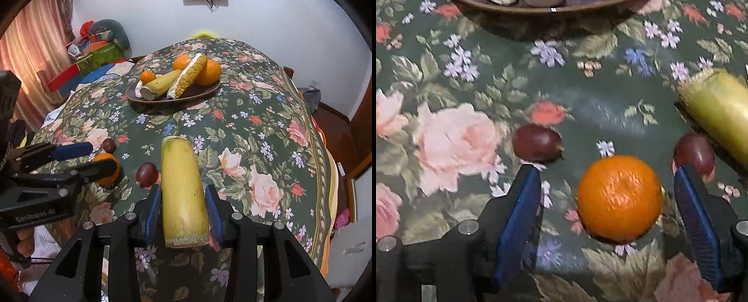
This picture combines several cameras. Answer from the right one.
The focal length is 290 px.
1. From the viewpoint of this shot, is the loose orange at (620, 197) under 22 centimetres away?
yep
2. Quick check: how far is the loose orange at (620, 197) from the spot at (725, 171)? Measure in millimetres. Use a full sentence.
The vector from the loose orange at (620, 197) to the spot at (725, 171) has a length of 74 millimetres.
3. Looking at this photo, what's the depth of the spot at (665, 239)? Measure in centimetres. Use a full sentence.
The spot at (665, 239) sits 13.0 centimetres from the camera.
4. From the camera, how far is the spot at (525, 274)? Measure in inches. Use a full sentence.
In this image, the depth of the spot at (525, 274) is roughly 4.9 inches.
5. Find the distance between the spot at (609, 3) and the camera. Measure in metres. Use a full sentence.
The spot at (609, 3) sits 0.177 metres from the camera.
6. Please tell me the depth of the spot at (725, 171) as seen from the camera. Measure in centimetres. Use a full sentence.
Along the camera's viewing axis, the spot at (725, 171) is 14.6 centimetres out.
